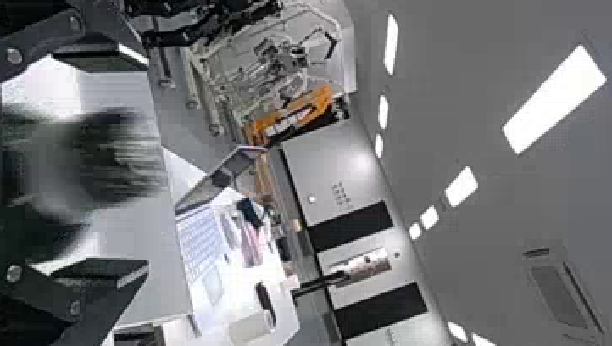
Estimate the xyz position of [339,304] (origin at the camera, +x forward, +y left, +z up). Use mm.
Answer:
(10169, -932, -3600)

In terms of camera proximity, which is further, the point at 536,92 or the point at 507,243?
the point at 507,243

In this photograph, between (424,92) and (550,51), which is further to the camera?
(424,92)

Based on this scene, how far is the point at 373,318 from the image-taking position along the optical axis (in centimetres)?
990.3

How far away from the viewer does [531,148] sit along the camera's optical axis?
2975 millimetres

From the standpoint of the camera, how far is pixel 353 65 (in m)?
8.13

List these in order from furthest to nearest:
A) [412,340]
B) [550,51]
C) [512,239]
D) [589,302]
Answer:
[412,340]
[512,239]
[589,302]
[550,51]

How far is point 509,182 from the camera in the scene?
357.3 cm

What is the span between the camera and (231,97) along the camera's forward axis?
213.61 inches

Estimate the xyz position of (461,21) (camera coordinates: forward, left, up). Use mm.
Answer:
(3392, -1467, 1429)

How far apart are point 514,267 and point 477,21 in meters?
2.71

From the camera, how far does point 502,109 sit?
126.87 inches

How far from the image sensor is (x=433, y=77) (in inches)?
182.16

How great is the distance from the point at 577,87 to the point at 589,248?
126.8cm

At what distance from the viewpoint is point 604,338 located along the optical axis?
2.87m

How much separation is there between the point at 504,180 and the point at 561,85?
1.54 meters

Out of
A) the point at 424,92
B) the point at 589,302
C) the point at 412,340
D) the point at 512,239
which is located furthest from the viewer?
the point at 412,340

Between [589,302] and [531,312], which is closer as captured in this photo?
[589,302]

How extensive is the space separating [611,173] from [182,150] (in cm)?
310.8

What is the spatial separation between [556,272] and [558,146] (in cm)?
126.1

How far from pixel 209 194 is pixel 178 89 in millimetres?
3032

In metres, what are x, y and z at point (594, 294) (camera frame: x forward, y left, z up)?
(2.819, -2.221, -0.935)

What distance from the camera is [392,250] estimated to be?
33.874 ft
